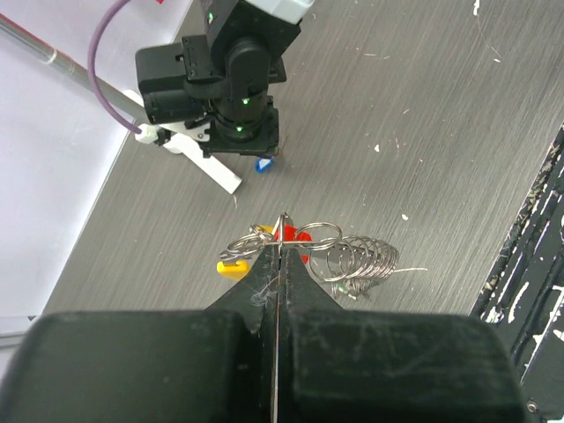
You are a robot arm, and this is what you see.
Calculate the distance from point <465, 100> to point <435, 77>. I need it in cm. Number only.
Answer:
5.4
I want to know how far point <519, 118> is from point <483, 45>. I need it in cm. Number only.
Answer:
11.5
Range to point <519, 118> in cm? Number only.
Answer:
41.8
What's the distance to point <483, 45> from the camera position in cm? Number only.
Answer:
45.4
